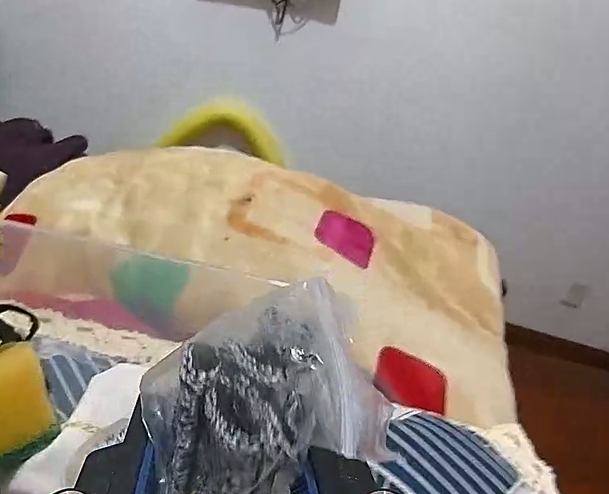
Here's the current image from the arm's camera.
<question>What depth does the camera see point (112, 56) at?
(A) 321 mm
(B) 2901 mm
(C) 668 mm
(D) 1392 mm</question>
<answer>(D) 1392 mm</answer>
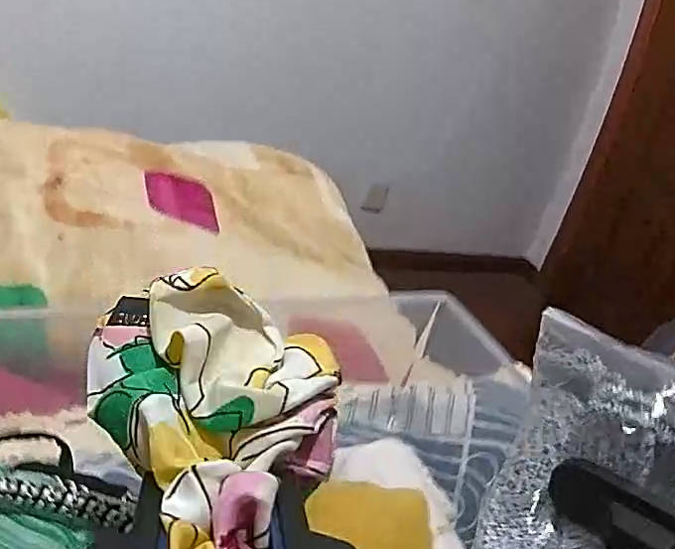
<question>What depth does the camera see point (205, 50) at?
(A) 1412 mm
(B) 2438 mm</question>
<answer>(A) 1412 mm</answer>
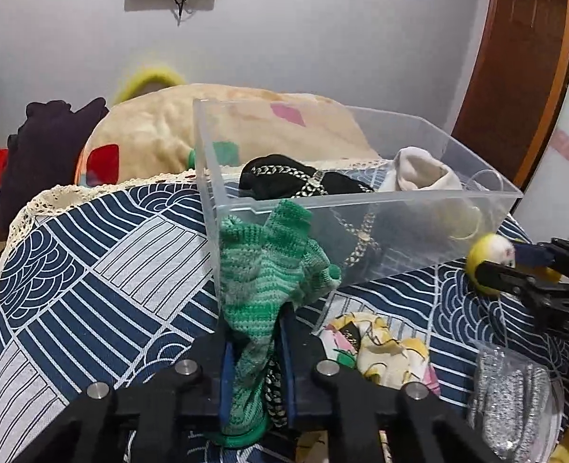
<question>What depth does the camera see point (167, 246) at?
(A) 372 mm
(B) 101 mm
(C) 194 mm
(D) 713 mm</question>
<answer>(C) 194 mm</answer>
